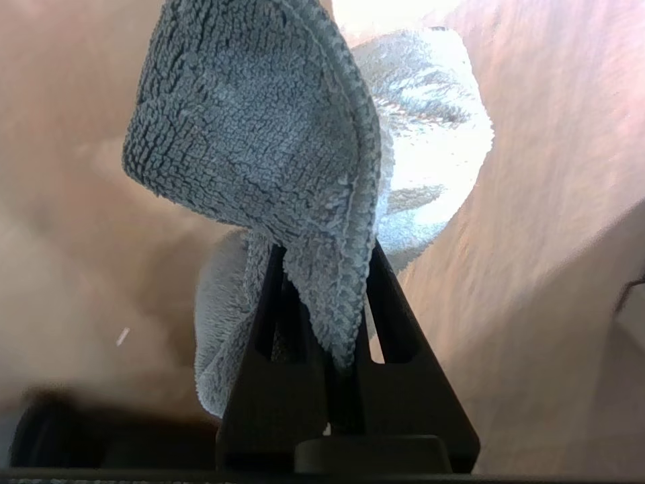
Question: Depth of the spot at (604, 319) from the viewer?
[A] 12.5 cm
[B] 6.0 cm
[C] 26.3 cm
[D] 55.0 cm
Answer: D

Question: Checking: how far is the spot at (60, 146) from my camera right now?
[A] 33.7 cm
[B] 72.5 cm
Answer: A

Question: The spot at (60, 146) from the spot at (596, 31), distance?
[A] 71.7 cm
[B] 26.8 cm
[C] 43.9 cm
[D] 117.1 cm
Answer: C

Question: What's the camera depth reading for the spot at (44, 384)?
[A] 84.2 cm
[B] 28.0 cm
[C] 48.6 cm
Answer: C

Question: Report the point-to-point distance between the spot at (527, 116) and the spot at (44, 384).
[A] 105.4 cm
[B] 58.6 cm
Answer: B

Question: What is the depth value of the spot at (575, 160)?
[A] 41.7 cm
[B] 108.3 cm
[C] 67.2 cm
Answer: A

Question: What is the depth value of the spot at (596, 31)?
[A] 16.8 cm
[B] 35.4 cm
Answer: B

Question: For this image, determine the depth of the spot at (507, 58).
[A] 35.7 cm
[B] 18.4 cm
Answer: A

